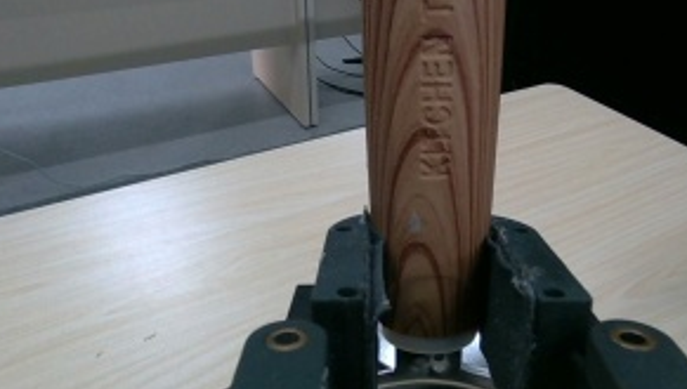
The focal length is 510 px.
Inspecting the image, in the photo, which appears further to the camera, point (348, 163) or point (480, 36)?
point (348, 163)

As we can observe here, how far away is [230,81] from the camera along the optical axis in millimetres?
2334

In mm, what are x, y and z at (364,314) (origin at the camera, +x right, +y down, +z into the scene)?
(3, 18, 76)

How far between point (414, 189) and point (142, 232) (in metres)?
0.41

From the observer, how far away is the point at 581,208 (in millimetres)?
492

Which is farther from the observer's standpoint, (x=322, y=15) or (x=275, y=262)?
(x=322, y=15)

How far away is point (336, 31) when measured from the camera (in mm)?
1856

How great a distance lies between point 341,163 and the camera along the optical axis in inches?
21.63

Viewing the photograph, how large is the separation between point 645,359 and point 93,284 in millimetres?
413

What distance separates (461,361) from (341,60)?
8.473 feet

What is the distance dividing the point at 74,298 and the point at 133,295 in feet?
0.14

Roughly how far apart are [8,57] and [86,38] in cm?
19.2

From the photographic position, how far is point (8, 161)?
1.78 meters

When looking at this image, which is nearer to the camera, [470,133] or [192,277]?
[470,133]

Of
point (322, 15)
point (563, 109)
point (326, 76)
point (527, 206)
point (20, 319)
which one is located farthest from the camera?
point (326, 76)

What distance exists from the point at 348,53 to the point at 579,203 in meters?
2.28

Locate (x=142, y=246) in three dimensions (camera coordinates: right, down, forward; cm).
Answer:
(-16.5, 4.4, 43.9)

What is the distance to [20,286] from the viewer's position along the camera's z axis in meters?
0.40

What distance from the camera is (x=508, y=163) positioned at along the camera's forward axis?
55.8cm

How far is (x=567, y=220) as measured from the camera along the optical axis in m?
0.47

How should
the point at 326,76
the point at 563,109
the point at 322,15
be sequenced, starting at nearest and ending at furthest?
the point at 563,109 < the point at 322,15 < the point at 326,76

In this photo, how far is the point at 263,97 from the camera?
7.280 feet

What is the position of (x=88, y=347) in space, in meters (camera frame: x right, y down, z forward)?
(-0.171, 0.104, 0.354)
